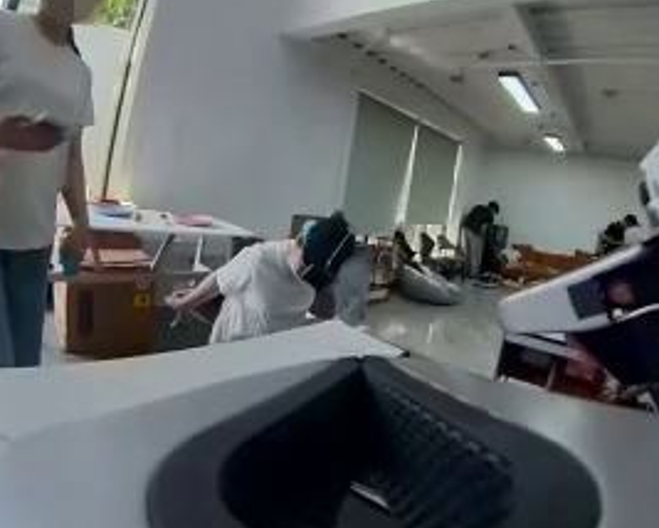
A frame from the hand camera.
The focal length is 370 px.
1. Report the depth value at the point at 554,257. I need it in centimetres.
Its depth is about 572.9 cm.
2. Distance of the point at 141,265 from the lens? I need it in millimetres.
Depth: 2049 mm.
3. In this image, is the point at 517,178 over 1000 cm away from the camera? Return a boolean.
False
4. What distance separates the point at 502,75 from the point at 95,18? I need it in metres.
About 3.441 m.
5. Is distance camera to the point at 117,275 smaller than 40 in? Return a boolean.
False
